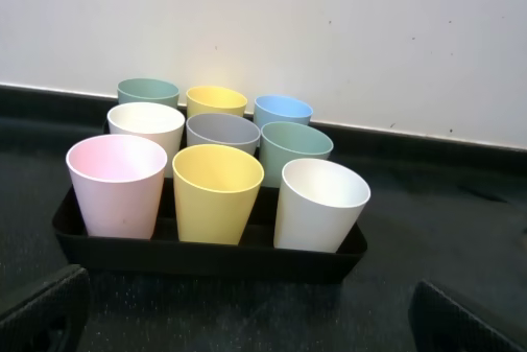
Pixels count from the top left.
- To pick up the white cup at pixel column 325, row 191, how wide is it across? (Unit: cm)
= 6.3
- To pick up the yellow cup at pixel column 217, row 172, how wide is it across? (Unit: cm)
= 6.2
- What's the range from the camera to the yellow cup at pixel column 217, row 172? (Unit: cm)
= 30.3
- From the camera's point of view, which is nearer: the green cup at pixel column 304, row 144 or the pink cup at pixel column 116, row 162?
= pink cup
